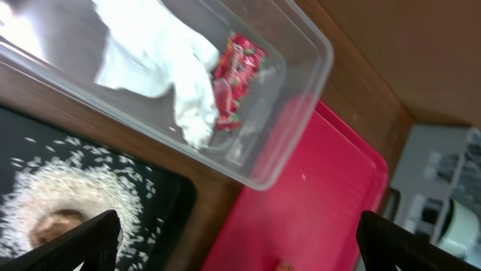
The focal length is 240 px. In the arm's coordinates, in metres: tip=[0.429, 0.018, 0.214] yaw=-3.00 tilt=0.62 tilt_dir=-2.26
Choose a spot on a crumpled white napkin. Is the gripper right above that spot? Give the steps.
Crumpled white napkin: at (161, 53)
Going straight down, the gripper lands at: (153, 154)
Error right in the image ≈ 0.004 m
Error up in the image ≈ 0.113 m
Image right, in the arm's axes = (cos(yaw), sin(yaw)) = (cos(-3.00), sin(-3.00)) = (-0.990, -0.141)
Image up, in the arm's axes = (-sin(yaw), cos(yaw)) = (0.141, -0.990)
Move = error right · image right + error up · image up = 0.004 · (-0.990, -0.141) + 0.113 · (0.141, -0.990) = (0.012, -0.112) m
Goal = tip + move = (0.429, 0.018) + (0.012, -0.112) = (0.441, -0.094) m
Distance to move = √(0.012² + (-0.112)²) = 0.113 m
Lined up (within 0.02 m)? 0.113 ≥ 0.02, so no
